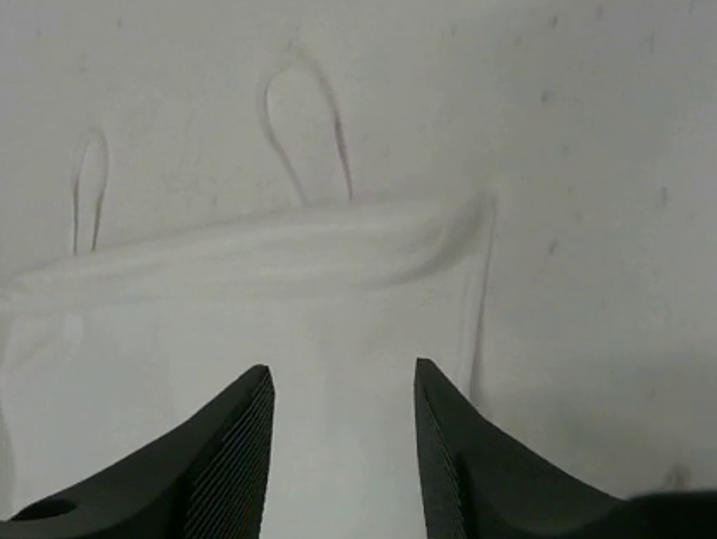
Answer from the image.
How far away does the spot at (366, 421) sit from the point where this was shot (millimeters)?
254

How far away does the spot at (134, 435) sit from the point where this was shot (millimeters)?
349

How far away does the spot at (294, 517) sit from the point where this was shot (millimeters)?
276

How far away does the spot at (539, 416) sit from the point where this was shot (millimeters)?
210

